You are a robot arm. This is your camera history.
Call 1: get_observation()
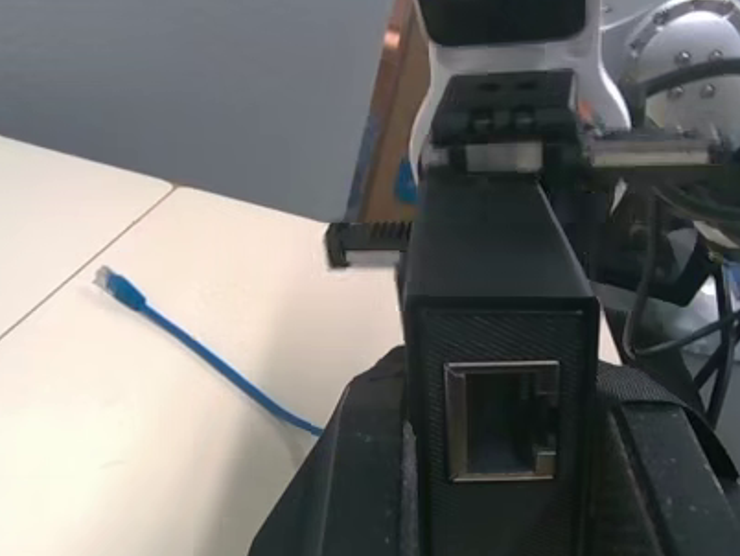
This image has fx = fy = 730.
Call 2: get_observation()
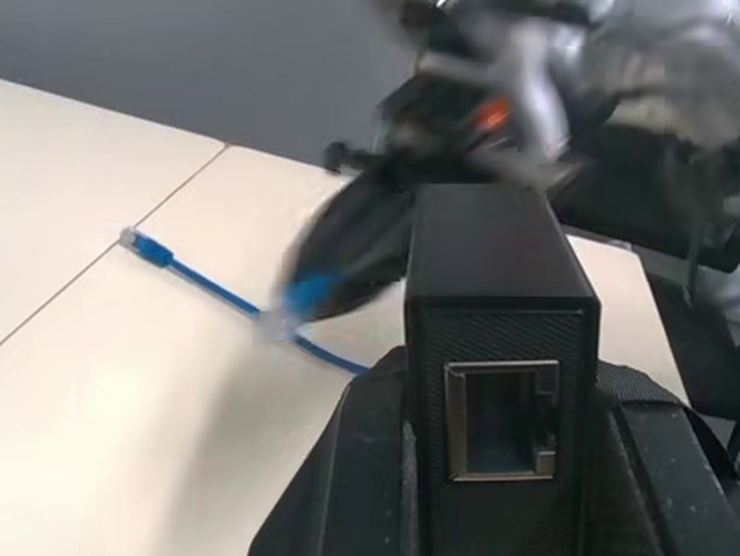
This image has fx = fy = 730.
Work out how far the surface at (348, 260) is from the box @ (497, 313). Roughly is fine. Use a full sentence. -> The 3D distance between the surface at (348, 260) and the box @ (497, 313) comes to 168 mm.
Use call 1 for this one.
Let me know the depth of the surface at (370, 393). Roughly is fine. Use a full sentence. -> In camera coordinates, the surface at (370, 393) has a depth of 85 mm.
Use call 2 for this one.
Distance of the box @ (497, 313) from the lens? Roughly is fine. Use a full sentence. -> The image puts the box @ (497, 313) at a depth of 73 mm.
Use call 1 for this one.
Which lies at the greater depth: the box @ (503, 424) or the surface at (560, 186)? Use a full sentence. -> Between the surface at (560, 186) and the box @ (503, 424), the one that lies farther from the camera is the surface at (560, 186).
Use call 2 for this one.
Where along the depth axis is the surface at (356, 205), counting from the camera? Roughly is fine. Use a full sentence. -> Relative to the camera, the surface at (356, 205) sits at a depth of 254 mm.
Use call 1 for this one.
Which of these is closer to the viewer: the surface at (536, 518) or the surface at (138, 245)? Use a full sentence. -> Looking at the surface at (536, 518) and the surface at (138, 245), the camera sits closer to the surface at (536, 518).
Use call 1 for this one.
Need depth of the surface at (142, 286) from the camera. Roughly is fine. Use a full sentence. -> Looking through the camera, the surface at (142, 286) is about 466 mm away.
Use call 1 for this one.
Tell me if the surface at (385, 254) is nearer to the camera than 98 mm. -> No
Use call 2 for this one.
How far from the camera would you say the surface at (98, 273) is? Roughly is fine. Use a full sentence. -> From where the picture was taken, the surface at (98, 273) is about 433 mm away.
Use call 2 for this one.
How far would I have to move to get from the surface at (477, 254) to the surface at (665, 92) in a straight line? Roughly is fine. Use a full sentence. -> The surface at (477, 254) and the surface at (665, 92) sit about 248 mm from each other.
